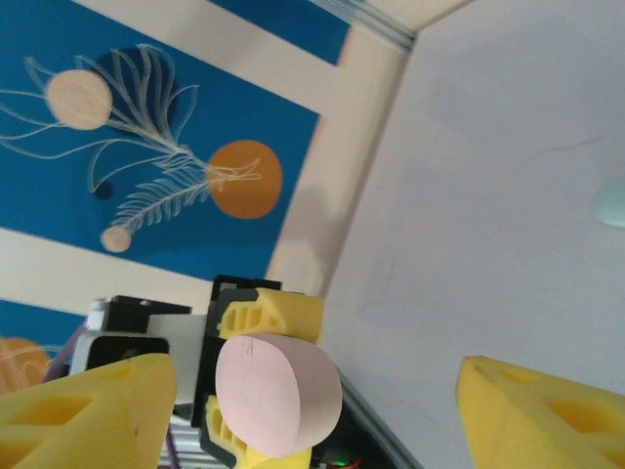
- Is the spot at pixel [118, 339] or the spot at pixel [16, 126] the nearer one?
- the spot at pixel [118, 339]
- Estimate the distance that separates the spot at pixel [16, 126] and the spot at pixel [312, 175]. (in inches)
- about 21.6 inches
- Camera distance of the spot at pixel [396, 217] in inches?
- about 27.0 inches
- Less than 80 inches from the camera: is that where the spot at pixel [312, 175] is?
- yep
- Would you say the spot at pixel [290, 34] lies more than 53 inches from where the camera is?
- nope
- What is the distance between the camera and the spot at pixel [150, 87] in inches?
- about 28.1 inches
